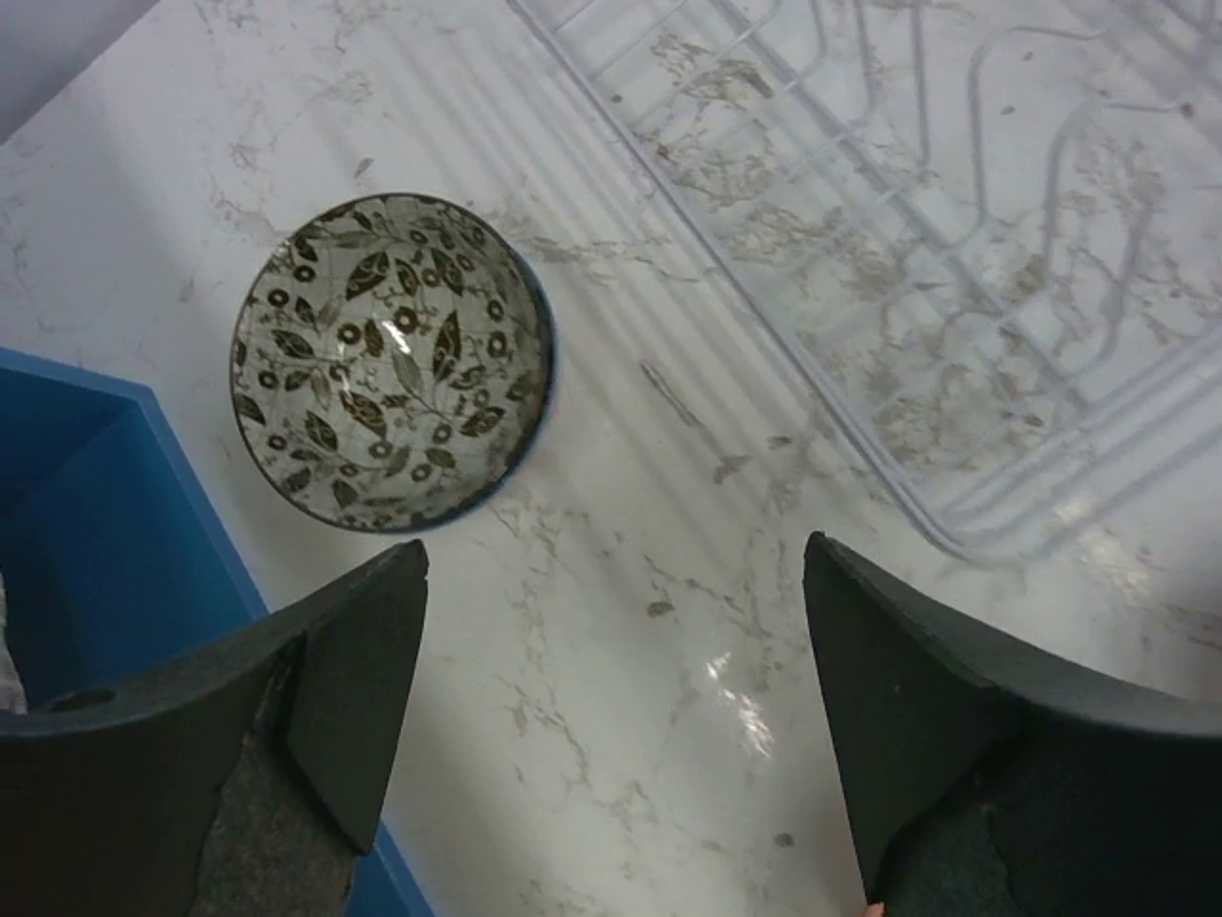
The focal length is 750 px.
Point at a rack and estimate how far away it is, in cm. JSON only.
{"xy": [961, 201], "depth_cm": 28.6}
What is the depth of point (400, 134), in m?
0.354
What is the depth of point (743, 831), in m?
0.275
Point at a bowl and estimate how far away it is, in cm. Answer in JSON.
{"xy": [392, 358], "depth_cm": 30.4}
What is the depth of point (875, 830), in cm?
10.6
